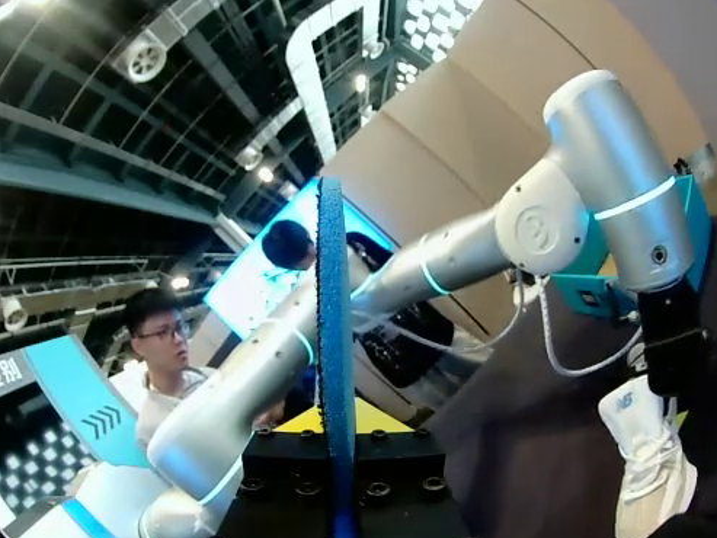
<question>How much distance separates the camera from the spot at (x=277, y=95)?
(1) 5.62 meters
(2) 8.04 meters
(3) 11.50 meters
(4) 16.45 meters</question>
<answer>(1) 5.62 meters</answer>
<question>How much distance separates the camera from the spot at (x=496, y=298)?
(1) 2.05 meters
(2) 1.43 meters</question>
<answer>(1) 2.05 meters</answer>
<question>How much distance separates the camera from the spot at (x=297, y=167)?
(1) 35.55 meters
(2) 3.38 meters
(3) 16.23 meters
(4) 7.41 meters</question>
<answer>(4) 7.41 meters</answer>
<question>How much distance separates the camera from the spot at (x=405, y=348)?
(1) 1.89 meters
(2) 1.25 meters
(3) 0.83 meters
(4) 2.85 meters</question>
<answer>(2) 1.25 meters</answer>
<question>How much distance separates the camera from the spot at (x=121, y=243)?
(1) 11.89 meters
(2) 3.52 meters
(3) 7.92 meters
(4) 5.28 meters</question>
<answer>(4) 5.28 meters</answer>
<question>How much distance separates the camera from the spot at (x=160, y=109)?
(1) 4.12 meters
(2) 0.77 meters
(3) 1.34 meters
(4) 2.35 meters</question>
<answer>(1) 4.12 meters</answer>
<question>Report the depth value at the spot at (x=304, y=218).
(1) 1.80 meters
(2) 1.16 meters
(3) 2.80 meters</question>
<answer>(1) 1.80 meters</answer>
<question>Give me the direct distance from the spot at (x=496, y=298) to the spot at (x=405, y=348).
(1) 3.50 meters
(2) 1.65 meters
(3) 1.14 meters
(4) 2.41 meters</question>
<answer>(3) 1.14 meters</answer>
